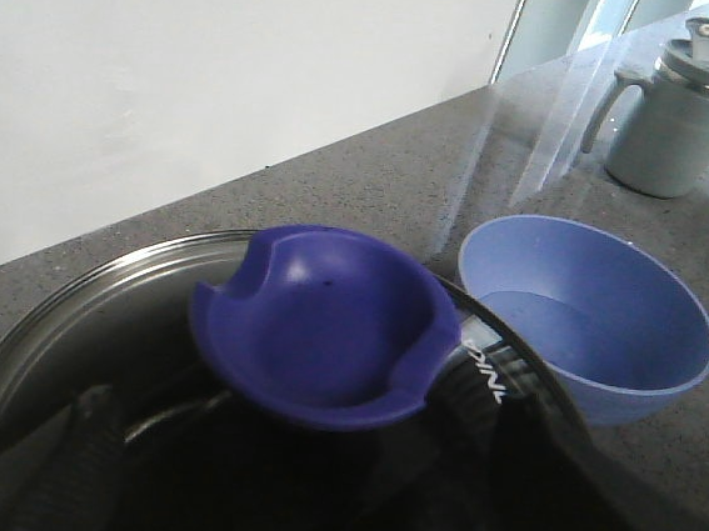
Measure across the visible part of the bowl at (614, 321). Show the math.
Actual size ≈ 14.7 cm
Edge pixels: (510, 216), (676, 396)
Apparent size = √((676 - 510)² + (396 - 216)²) = 245 px
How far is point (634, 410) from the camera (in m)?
0.321
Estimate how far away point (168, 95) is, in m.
0.413
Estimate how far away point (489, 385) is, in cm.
18.4
